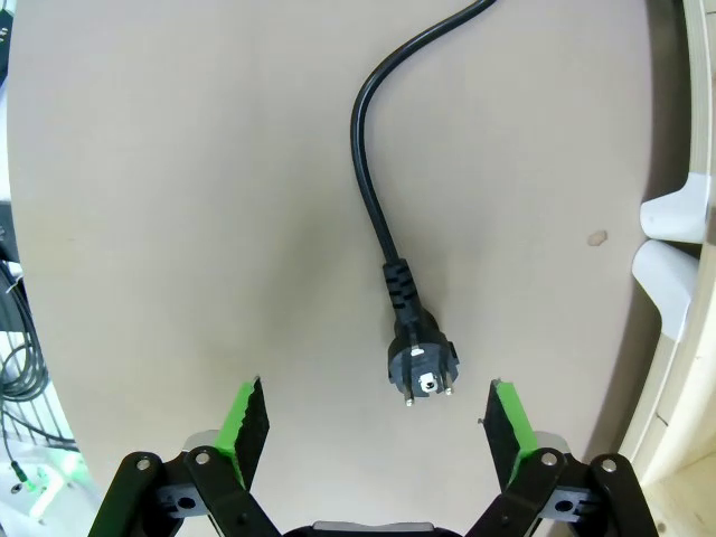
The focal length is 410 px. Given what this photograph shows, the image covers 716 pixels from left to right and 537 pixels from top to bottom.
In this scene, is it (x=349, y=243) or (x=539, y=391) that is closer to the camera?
(x=349, y=243)

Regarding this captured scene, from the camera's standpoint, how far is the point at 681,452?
20.3 cm

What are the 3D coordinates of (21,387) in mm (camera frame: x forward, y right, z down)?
(361, -412, 135)

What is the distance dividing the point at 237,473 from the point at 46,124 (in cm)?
21.0

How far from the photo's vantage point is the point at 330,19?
0.171m

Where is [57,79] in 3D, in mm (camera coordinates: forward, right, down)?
(160, -166, -109)

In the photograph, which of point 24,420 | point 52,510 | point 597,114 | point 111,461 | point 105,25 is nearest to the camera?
point 105,25

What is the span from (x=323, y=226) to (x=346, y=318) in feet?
0.170

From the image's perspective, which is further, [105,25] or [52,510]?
[52,510]

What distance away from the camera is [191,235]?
0.198 meters

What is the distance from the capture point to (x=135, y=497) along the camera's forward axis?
0.074m

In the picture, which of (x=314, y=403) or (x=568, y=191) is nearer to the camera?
(x=568, y=191)

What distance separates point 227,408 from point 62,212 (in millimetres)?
153

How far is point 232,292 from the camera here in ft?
0.687

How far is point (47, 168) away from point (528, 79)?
27.0 cm

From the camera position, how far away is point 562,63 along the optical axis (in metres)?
0.186

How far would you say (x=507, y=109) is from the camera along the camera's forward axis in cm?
19.3

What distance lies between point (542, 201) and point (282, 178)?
0.142 meters

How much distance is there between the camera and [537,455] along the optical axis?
9.3 centimetres

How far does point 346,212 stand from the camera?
203mm

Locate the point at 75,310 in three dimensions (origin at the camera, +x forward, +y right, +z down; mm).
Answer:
(202, -170, 20)

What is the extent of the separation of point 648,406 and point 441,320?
0.157m

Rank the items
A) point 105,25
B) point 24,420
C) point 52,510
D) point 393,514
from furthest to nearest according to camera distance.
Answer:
point 24,420
point 52,510
point 393,514
point 105,25
